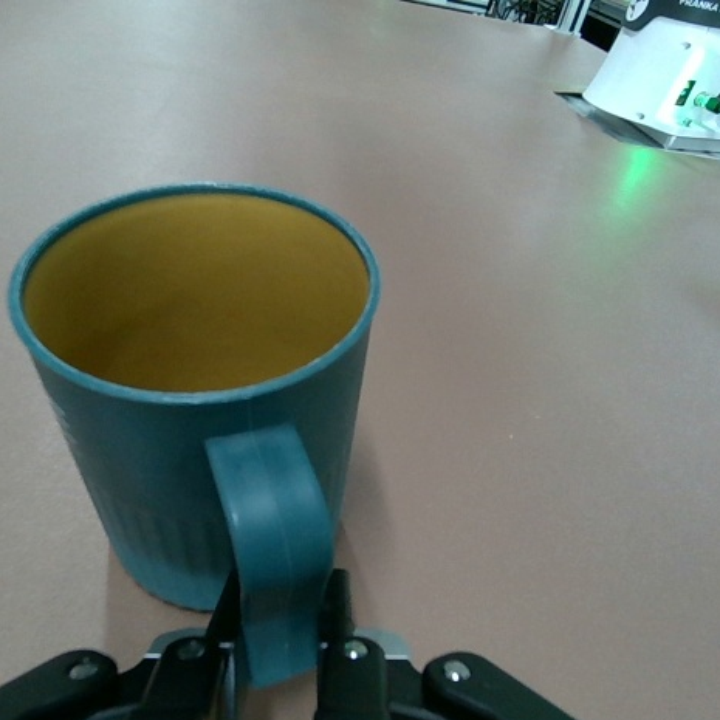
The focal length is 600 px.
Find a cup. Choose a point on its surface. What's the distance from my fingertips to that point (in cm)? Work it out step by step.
Where the fingertips would meet: at (287, 605), depth ≈ 16.4 cm
Cup: at (191, 318), depth ≈ 16.4 cm
Ahead = object depth − fingertip depth = 16.4 − 16.4 = 0.0 cm
Right of the fingertips ≈ -2.6 cm
Down from the fingertips ≈ -7.9 cm
Straight-line distance = √(ahead² + right² + down²) = √(0.0² + (-2.6)² + (-7.9)²) = 8.3 cm
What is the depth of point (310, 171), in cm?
44.5
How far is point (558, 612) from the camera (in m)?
0.19
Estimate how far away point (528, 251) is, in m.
0.40
